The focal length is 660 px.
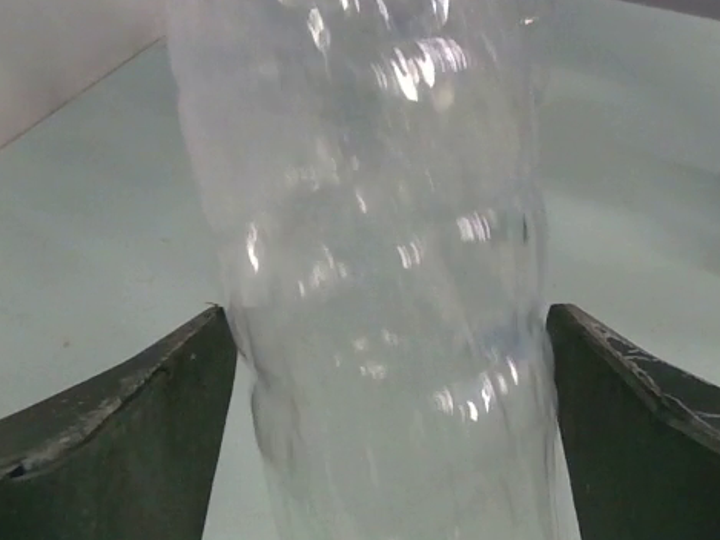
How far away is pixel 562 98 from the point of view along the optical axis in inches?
22.18

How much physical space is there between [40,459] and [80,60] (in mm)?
699

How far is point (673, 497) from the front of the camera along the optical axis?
8.2 centimetres

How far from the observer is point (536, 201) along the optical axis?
18.39 inches

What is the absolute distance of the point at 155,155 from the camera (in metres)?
0.596

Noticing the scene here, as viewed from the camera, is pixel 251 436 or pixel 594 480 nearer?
pixel 594 480

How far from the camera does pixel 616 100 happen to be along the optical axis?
1.815 ft

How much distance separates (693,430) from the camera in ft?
0.258

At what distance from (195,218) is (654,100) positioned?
39.8cm

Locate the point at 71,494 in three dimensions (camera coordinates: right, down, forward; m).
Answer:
(-0.035, 0.027, 0.083)

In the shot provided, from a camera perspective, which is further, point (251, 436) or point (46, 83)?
point (46, 83)

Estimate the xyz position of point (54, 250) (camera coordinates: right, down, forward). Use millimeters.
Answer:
(-241, -16, 535)

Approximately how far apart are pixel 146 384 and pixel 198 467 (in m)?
0.036

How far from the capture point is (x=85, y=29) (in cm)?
67.5

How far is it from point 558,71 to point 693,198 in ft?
0.621

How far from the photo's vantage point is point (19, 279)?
518mm

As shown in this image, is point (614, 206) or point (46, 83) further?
point (46, 83)

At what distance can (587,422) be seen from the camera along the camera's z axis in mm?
117

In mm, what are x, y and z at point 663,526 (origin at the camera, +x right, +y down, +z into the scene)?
(40, 34, 85)

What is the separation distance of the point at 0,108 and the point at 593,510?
67.8cm

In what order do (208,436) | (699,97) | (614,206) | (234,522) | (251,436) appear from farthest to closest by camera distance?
(699,97)
(614,206)
(251,436)
(234,522)
(208,436)

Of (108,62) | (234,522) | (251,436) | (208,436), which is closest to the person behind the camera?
(208,436)
